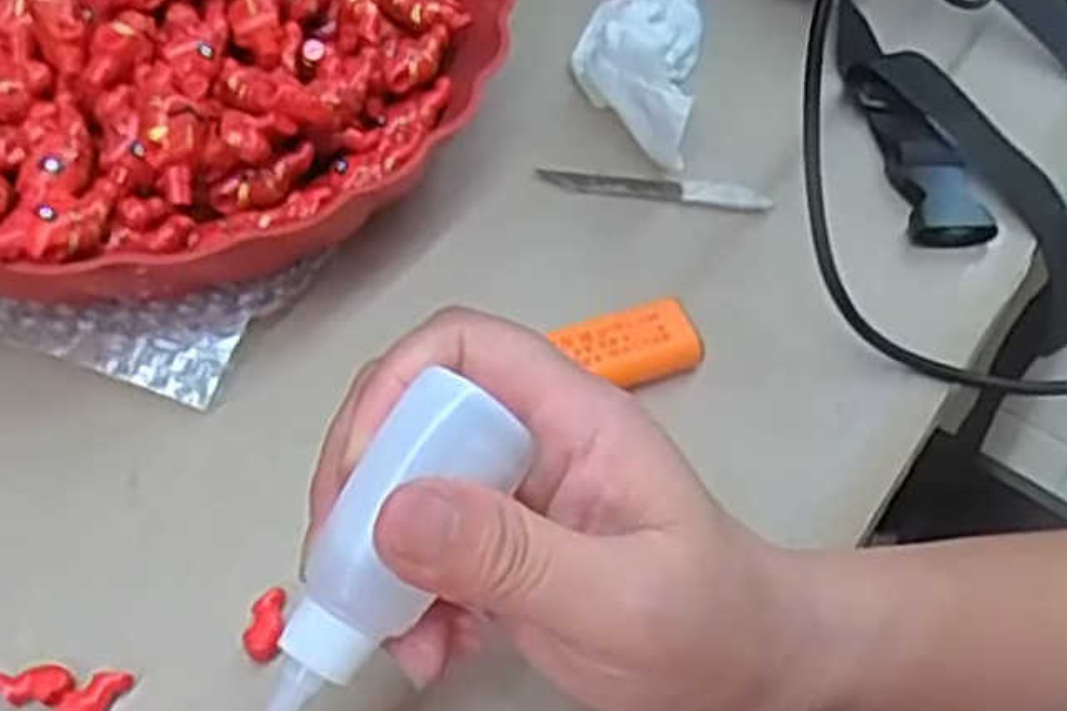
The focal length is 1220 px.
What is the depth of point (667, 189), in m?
0.425
